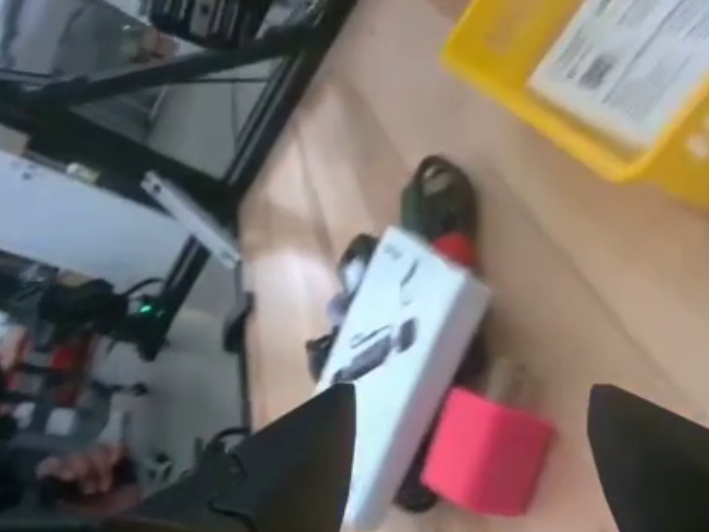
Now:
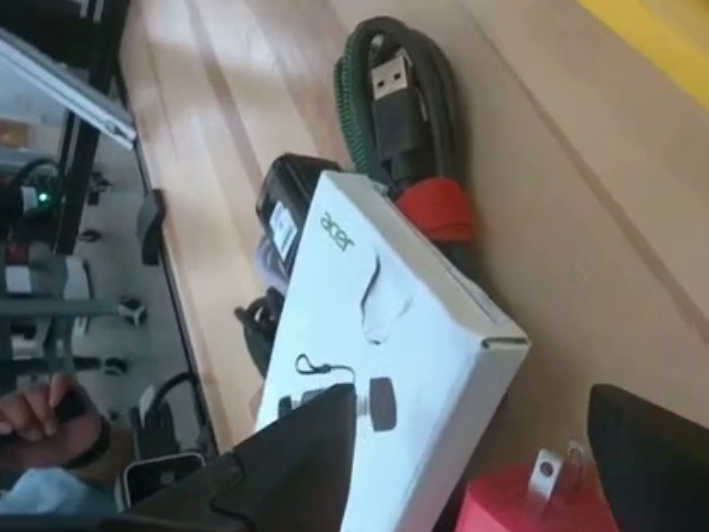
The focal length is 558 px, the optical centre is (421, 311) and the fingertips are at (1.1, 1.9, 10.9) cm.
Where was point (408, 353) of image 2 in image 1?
[426, 302]
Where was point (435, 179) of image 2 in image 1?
[455, 233]
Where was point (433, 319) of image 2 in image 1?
[443, 276]
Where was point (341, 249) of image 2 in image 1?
[394, 261]
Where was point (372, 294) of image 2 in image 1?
[409, 280]
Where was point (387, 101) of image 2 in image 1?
[432, 198]
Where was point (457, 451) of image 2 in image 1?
[448, 357]
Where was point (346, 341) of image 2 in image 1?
[388, 310]
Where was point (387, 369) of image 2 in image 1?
[413, 314]
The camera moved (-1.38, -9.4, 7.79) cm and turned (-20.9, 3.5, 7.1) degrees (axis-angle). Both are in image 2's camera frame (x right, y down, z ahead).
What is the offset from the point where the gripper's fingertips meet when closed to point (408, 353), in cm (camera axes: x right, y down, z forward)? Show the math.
In image 1: (426, 302)
Lens distortion: small
Corrected for the turn = (426, 302) rotated by (20.9, -3.5, -7.1) degrees = (376, 89)
Disparity in y = 89 - 353 = -264 px
Pixels from centre = 89 - 311 = -222 px
Depth = (focal length * move down - pixels from centre * move ahead) / disparity = (558 * (-9.4) - (-222) * 7.79) / (-264) = (-5245.2 - (-1729.38)) / (-264) = -3515.82 / (-264) = 13.3 cm
Right of the camera = (x - centre x) * depth / focal length = (408 - 421) * 13.3 / 558 = -0.3 cm
Down from the camera = (y - centre y) * depth / focal length = (353 - 311) * 13.3 / 558 = 1.0 cm
From the fingertips = (right, down, depth) - fingertips = (-0.3, 1.0, 13.3) - (1.1, 1.9, 10.9) = (-1.4, -0.9, 2.4) cm
Between the fingers? no
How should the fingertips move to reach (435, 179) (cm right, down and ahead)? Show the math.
In image 1: (455, 233)
Lens distortion: small
Corrected for the turn = (455, 233) rotated by (20.9, -3.5, -7.1) degrees = (398, 2)
Disparity in y = 2 - 179 = -177 px
Pixels from centre = 2 - 311 = -309 px
Depth = (focal length * move down - pixels from centre * move ahead) / disparity = (558 * (-9.4) - (-309) * 7.79) / (-177) = (-5245.2 - (-2407.11)) / (-177) = -2838.09 / (-177) = 16.0 cm
Right of the camera = (x - centre x) * depth / focal length = (435 - 421) * 16.0 / 558 = 0.4 cm
Down from the camera = (y - centre y) * depth / focal length = (179 - 311) * 16.0 / 558 = -3.8 cm
From the fingertips = (right, down, depth) - fingertips = (0.4, -3.8, 16.0) - (1.1, 1.9, 10.9) = (-0.7, -5.7, 5.1) cm
Between the fingers? no
